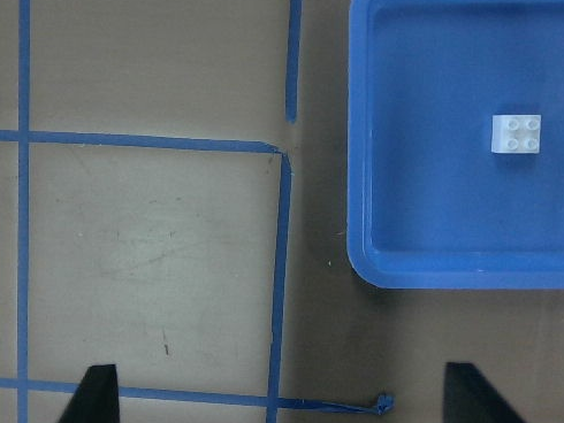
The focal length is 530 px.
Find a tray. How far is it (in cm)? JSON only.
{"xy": [470, 223], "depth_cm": 47.5}
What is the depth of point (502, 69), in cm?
45.9
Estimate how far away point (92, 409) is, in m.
0.121
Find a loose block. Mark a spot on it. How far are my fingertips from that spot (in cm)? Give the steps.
Where the fingertips would meet: pixel (283, 369), depth ≈ 16.0 cm
Loose block: pixel (516, 133), depth ≈ 44.5 cm
Forward = object depth - fingertip depth = 44.5 - 16.0 = 28.5 cm
Right of the fingertips ≈ 21.6 cm
Down from the fingertips ≈ -9.4 cm
Distance = √(forward² + right² + down²) = √(28.5² + 21.6² + (-9.4)²) = 37.0 cm
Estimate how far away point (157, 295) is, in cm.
50.0
